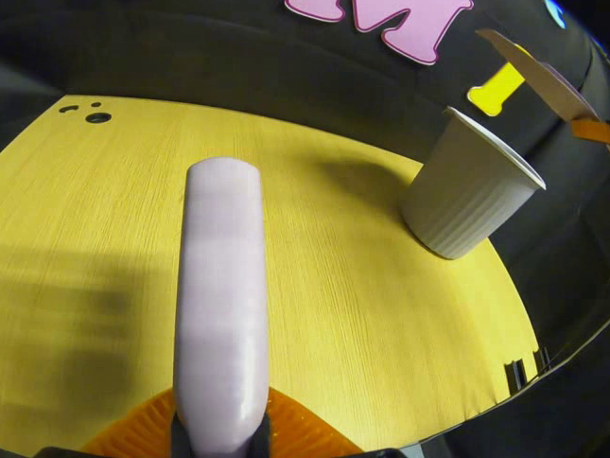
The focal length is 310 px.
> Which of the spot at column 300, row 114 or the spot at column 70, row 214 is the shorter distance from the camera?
the spot at column 70, row 214
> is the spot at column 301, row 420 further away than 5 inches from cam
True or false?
false
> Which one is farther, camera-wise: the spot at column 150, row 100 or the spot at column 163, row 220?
the spot at column 150, row 100
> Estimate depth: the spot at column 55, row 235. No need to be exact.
10 inches
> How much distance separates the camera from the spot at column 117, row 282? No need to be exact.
10 inches
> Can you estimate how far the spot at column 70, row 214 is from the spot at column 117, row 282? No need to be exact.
5 inches
